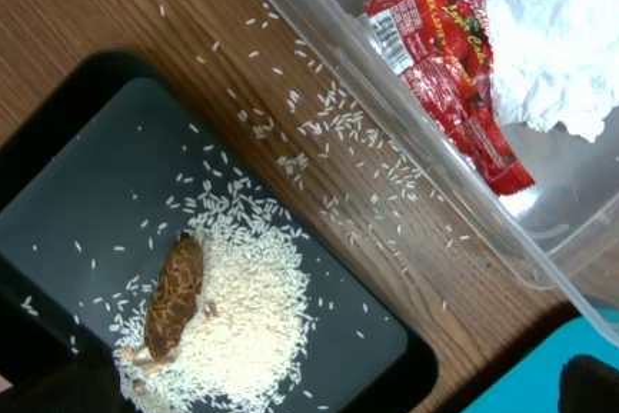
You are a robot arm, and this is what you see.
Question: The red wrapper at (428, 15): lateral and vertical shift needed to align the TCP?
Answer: I'd say 4.5cm right and 5.7cm up.

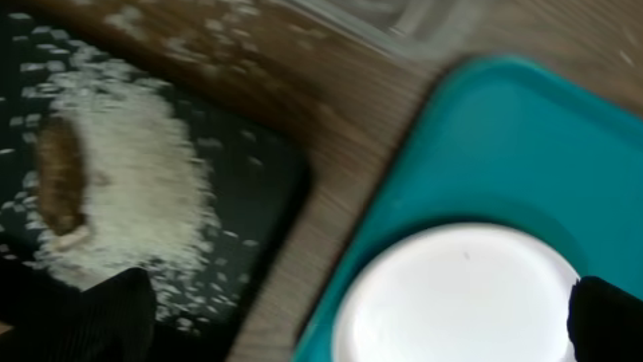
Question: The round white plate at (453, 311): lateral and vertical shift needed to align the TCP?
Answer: I'd say 6.6cm right and 18.2cm down.

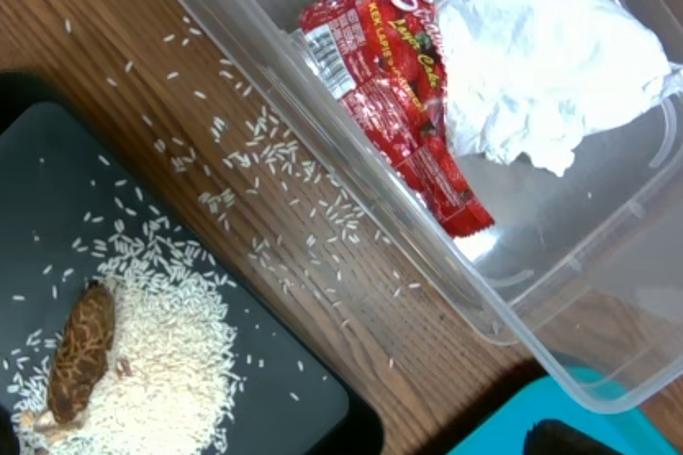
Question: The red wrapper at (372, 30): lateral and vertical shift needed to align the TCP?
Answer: I'd say 4.5cm right and 5.7cm up.

